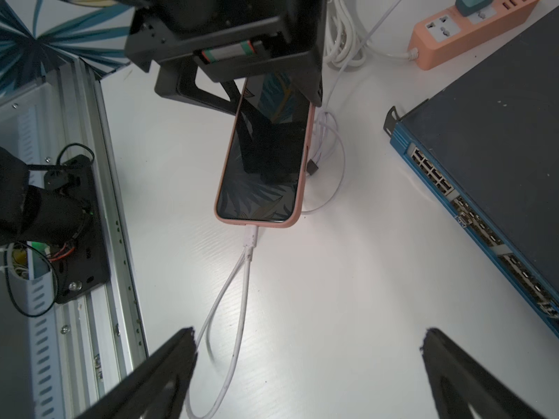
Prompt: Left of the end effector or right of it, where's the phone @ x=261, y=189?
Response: left

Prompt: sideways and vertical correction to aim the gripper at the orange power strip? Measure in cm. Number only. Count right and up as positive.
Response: [17.8, 13.9]

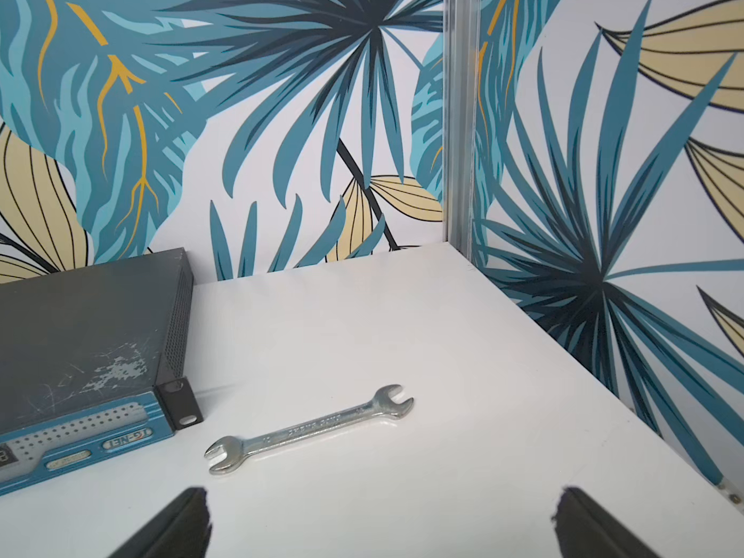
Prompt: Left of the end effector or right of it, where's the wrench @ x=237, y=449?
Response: left

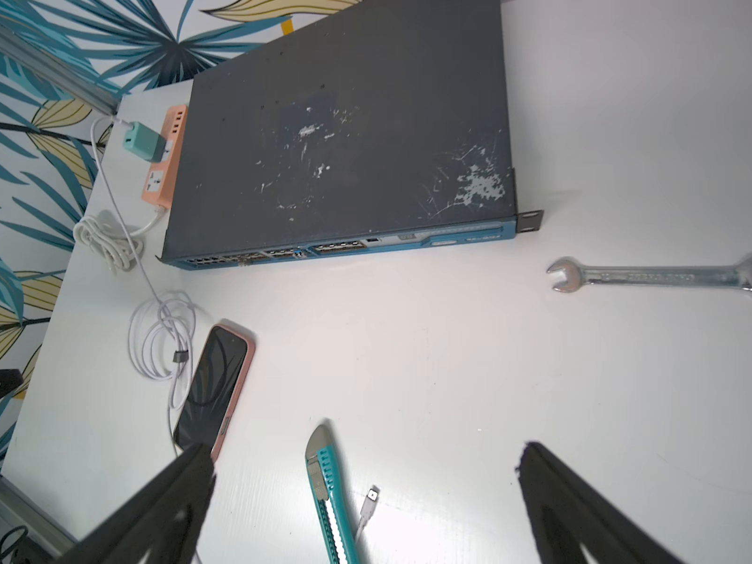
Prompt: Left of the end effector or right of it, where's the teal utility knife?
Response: left

